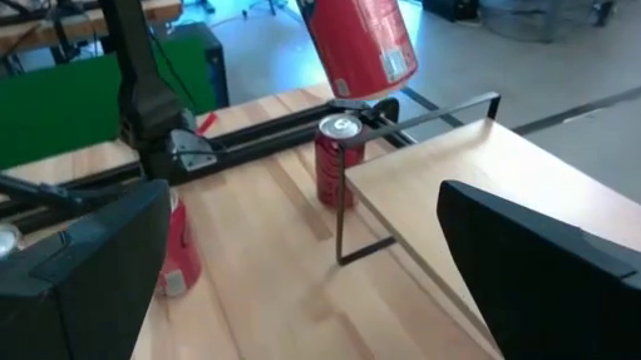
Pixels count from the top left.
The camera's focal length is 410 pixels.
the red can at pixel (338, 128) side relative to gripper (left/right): Right
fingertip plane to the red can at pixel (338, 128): 39.4 centimeters
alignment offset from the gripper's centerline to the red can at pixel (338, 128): 6.7 centimeters right and 12.2 centimeters down
